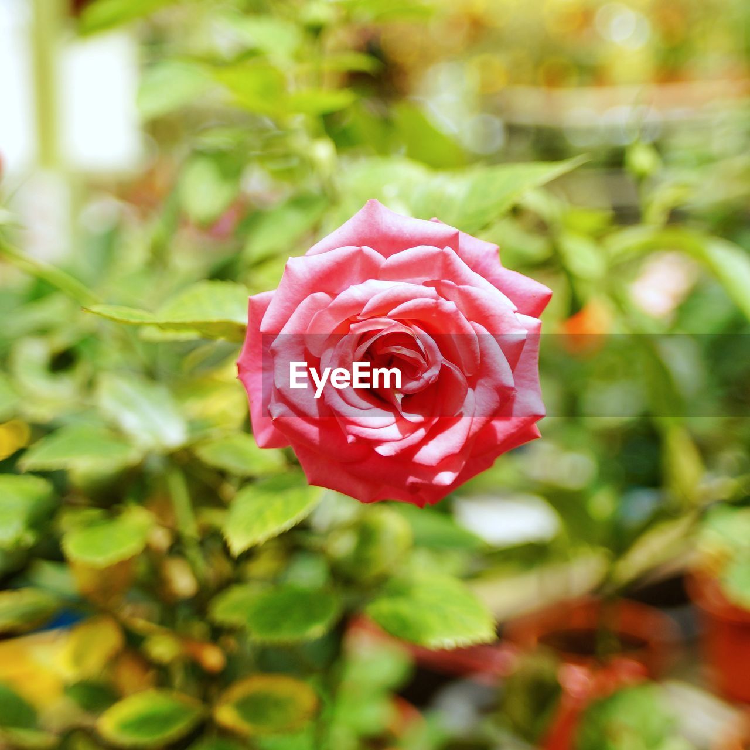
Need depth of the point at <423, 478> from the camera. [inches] 10.6 inches
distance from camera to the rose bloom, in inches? 10.7 inches
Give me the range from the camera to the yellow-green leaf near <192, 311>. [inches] 11.8 inches
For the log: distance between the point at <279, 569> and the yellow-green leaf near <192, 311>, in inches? 6.3 inches
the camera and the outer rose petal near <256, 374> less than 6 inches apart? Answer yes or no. no
